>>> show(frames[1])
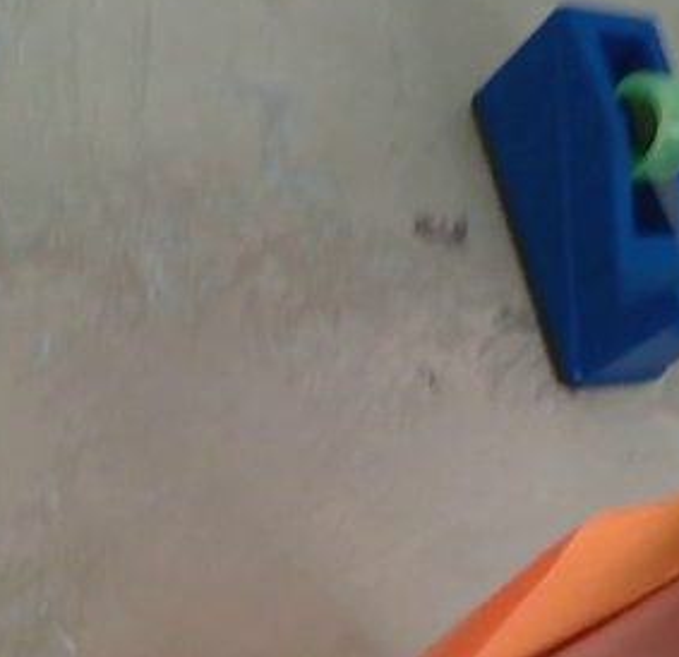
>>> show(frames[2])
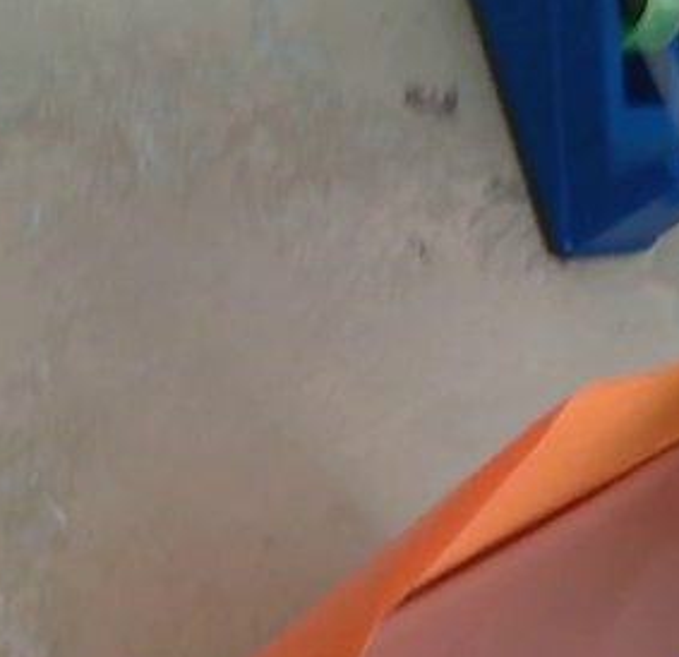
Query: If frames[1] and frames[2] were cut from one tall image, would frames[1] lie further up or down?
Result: Up
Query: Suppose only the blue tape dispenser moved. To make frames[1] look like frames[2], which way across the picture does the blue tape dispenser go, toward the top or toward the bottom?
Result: Toward the top
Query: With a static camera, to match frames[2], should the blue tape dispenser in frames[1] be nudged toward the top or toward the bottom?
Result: Toward the top
